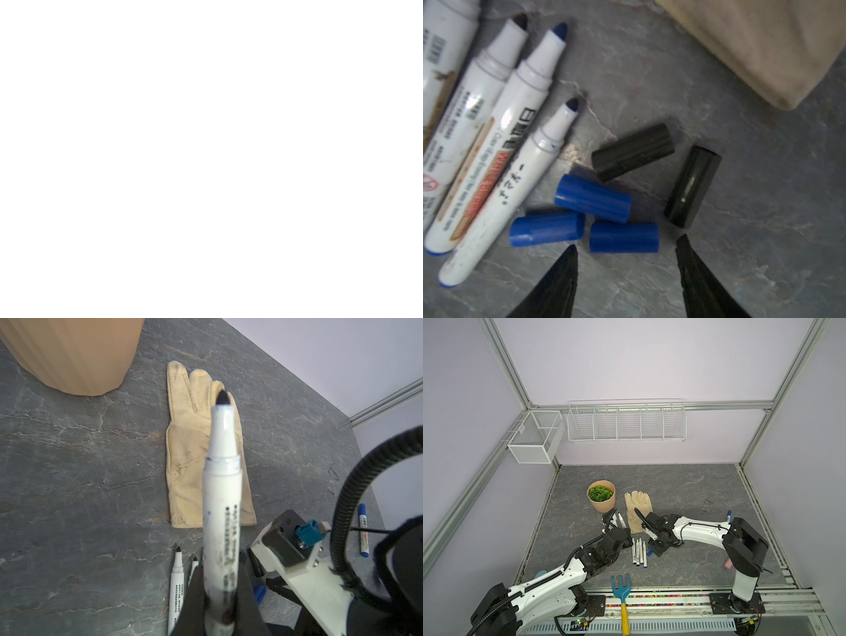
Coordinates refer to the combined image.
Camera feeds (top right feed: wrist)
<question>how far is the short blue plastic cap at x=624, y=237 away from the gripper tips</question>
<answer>around 1.5 centimeters</answer>
